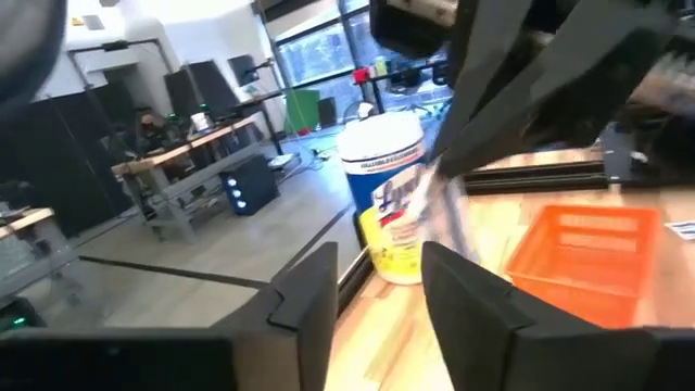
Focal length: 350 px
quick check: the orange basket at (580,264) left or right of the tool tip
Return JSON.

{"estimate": "right"}

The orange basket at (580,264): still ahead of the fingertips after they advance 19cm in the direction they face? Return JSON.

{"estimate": true}

